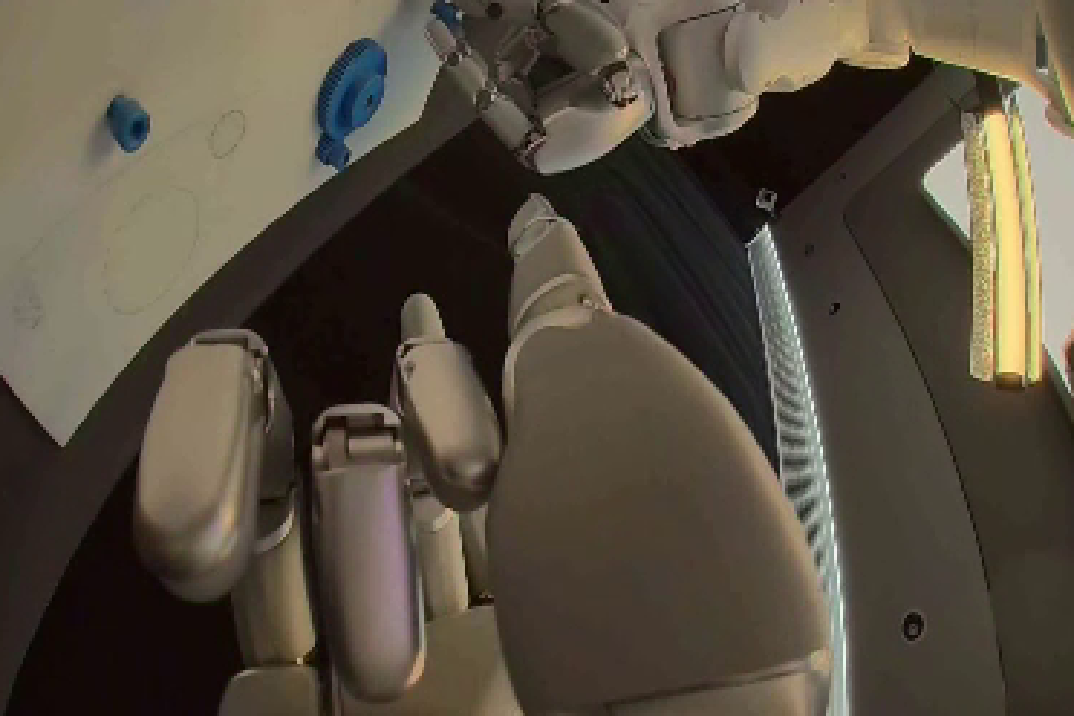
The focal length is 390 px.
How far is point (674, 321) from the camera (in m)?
1.465
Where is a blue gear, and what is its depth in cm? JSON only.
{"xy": [353, 85], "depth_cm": 21.5}
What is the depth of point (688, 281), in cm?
170.8
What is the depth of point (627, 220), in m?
1.477
